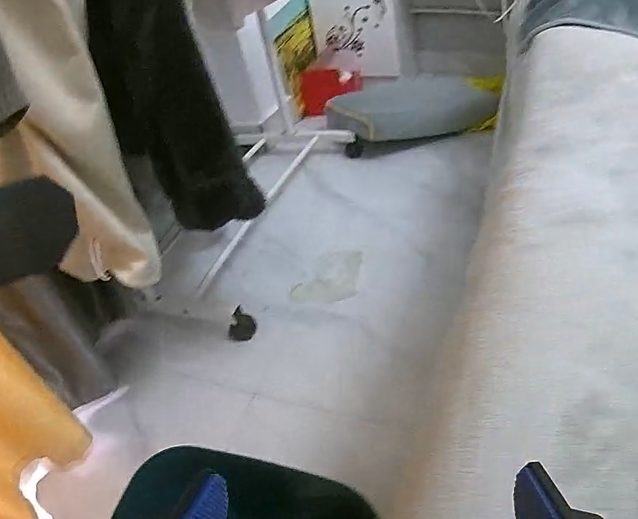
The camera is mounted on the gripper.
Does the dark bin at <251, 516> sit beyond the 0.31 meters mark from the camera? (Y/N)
Y

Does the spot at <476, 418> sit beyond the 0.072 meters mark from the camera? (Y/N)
Y

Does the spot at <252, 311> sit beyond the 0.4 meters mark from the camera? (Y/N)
Y

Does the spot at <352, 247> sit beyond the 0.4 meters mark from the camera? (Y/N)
Y

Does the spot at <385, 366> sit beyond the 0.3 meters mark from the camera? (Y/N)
Y

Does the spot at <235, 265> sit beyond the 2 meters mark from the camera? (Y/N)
N

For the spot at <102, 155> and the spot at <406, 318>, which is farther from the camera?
spot at <406, 318>

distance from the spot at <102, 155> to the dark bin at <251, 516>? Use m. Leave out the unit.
0.42

